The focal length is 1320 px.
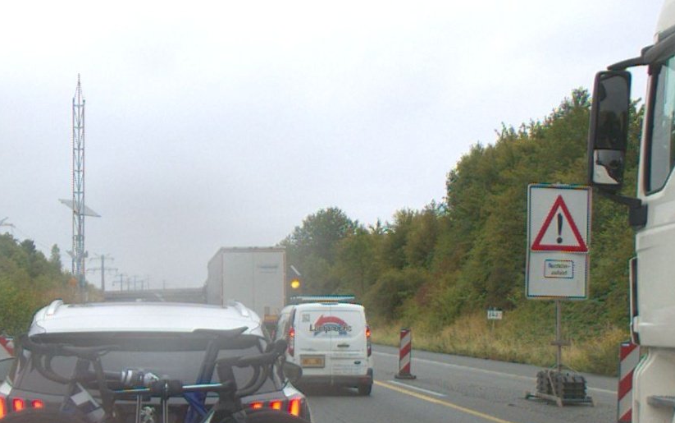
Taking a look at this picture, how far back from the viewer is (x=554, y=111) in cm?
6987

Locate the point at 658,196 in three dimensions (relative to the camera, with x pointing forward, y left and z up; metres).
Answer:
(7.21, -1.66, 0.07)

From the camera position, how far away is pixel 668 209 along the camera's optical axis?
7.26 m

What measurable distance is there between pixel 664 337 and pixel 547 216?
17978 millimetres

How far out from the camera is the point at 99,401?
5.66 metres

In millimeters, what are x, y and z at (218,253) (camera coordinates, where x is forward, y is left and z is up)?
(51859, 4672, -1539)

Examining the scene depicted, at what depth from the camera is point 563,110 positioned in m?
69.5

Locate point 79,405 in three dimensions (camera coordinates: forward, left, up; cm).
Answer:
(555, 110, -79)

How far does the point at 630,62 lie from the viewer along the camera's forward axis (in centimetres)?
717

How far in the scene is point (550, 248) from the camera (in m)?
25.1

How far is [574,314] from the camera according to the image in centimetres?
5233

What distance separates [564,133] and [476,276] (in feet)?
37.7

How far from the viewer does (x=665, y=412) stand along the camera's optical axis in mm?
7282

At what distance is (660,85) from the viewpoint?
7175 mm

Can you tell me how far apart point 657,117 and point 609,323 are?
1627 inches
